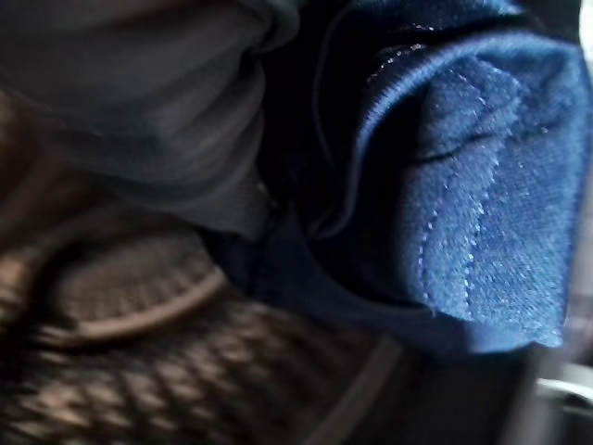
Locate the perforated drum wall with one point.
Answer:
(140, 371)

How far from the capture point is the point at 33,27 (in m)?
0.06

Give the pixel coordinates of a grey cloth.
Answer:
(157, 111)

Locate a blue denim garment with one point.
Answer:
(464, 212)
